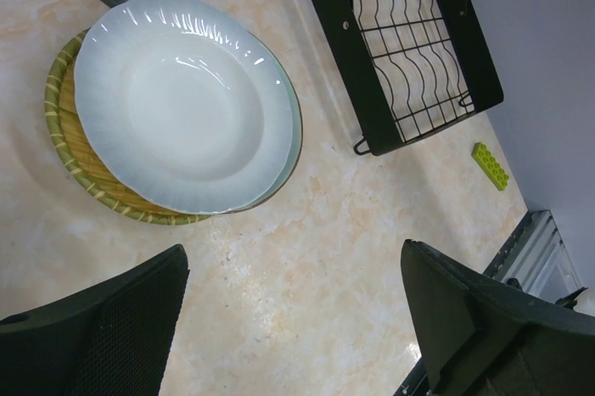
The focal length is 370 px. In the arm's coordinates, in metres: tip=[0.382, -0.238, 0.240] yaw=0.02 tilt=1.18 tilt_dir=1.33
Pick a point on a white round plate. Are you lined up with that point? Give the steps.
White round plate: at (183, 103)
Where the gripper would land, going straight down: (170, 273)
Offset right in the picture ≈ -0.010 m, ignoring height (the point only appears right of the landing spot because of the viewpoint)
Offset up in the picture ≈ 0.147 m
Picture right, in the arm's axes = (cos(yaw), sin(yaw)) = (cos(0.02), sin(0.02)) = (1.000, 0.020)
Picture up, in the arm's axes = (-sin(yaw), cos(yaw)) = (-0.020, 1.000)
Move = offset right × picture right + offset up × picture up = -0.010 × (1.000, 0.020) + 0.147 × (-0.020, 1.000) = (-0.013, 0.147) m
Target = tip + move = (0.382, -0.238) + (-0.013, 0.147) = (0.369, -0.091) m
Distance to move = √((-0.013)² + 0.147²) = 0.148 m
Lined up (within 0.02 m)? 0.148 ≥ 0.02, so no
